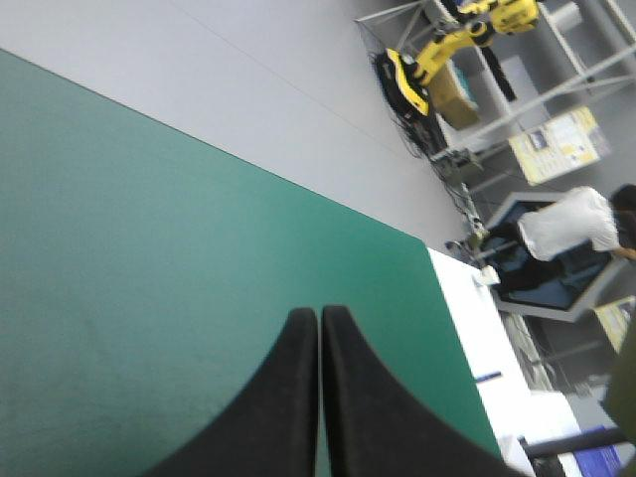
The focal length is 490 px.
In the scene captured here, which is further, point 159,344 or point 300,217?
point 300,217

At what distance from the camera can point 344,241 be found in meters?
0.81

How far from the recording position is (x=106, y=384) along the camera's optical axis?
38.9 cm

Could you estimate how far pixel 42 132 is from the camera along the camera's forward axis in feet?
1.46

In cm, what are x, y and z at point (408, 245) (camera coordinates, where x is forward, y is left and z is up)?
(103.4, -20.0, -6.7)

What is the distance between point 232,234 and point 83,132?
0.641ft

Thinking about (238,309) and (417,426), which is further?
(238,309)

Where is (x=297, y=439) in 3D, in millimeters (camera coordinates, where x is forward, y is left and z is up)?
(67, 2, -30)

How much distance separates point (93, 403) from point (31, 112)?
0.851 ft

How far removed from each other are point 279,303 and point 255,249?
73 mm

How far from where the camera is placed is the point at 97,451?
1.183ft

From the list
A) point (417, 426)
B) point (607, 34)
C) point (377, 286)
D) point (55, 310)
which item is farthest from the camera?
point (607, 34)

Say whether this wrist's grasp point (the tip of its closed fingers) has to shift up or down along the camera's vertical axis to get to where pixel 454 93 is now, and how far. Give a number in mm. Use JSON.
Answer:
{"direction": "up", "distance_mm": 1073}

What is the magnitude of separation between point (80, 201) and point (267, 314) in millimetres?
242

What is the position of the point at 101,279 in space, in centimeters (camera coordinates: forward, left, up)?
(42.5, 18.2, -5.7)

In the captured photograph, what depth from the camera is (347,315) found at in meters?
0.11

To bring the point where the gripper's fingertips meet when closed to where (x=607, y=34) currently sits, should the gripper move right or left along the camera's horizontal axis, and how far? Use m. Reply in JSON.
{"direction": "right", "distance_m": 2.214}

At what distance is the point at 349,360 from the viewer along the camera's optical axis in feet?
0.29

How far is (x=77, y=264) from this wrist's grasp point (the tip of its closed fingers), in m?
0.35

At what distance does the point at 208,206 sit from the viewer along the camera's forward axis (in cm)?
57.9

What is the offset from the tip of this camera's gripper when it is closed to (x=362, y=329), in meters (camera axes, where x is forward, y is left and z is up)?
(0.613, -0.070, -0.141)

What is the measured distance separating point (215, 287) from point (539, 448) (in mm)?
1066

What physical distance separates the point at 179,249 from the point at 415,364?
1.588ft

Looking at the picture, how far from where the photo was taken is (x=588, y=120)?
12.074 ft

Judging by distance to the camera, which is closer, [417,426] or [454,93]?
[417,426]

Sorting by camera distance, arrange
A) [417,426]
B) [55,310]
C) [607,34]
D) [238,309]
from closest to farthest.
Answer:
[417,426], [55,310], [238,309], [607,34]

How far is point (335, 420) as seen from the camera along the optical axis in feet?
0.28
